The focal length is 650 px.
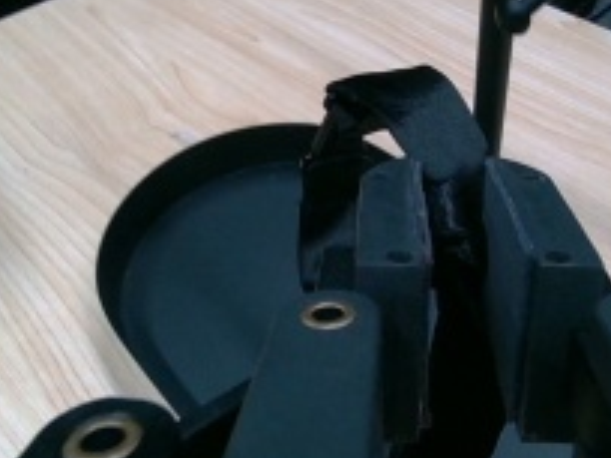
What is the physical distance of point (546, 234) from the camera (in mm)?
78

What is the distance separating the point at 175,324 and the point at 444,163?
231 mm

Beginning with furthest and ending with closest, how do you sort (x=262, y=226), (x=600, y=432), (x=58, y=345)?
(x=262, y=226) > (x=58, y=345) > (x=600, y=432)

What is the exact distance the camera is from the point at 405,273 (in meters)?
0.075

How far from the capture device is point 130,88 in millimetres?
450

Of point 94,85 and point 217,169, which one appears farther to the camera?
point 94,85

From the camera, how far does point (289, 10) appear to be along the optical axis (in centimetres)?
49.6

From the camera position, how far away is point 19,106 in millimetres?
451

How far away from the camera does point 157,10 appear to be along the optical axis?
1.691ft

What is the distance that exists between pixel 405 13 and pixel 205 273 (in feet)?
0.863

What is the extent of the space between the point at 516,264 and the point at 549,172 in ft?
0.971

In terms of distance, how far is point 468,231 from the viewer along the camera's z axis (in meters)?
0.096

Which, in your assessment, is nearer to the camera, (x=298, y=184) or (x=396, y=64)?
(x=298, y=184)

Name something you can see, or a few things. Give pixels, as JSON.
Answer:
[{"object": "black strap", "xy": [408, 115]}]

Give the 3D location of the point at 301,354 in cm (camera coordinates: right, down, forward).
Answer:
(0.0, 1.2, 6.6)

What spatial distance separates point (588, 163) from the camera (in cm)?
35.1

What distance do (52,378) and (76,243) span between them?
0.079 metres

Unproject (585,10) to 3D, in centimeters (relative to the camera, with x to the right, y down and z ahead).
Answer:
(69.1, -54.0, 150.2)
